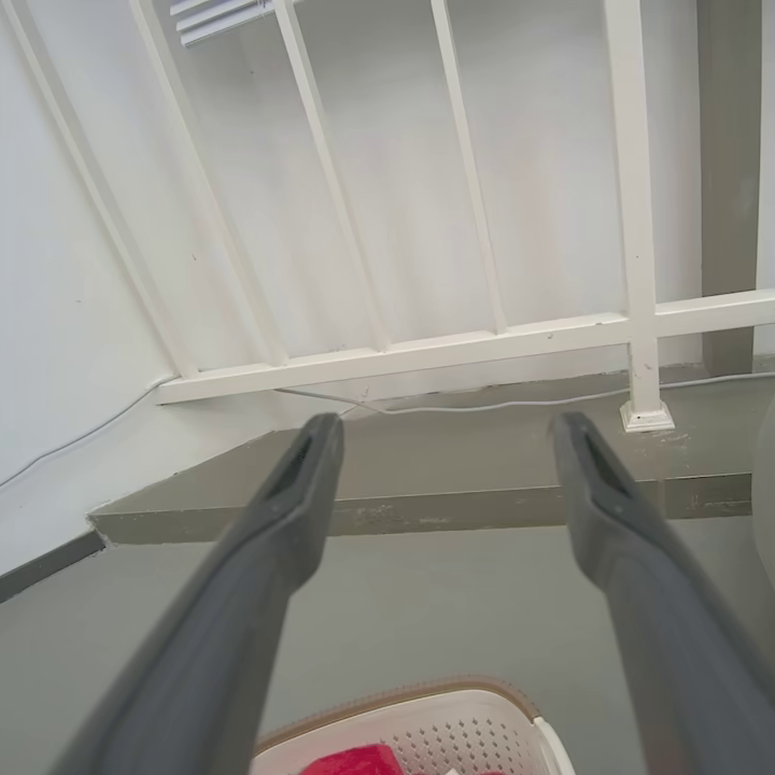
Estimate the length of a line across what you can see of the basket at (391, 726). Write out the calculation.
True size ≈ 21.2 cm
Edge pixels: (291, 726), (549, 726)
Size in the image = 549 - 291 = 258 px
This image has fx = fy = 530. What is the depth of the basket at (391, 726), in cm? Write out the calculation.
Depth = focal length * true size / size in the image = 530 * 21.2 / 258 = 43.6 cm
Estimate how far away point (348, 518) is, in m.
0.831
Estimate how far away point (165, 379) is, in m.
0.971
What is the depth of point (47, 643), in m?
0.804
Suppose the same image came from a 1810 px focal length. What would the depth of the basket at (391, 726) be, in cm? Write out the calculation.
Depth = focal length * true size / size in the image = 1810 * 21.2 / 258 = 148.7 cm
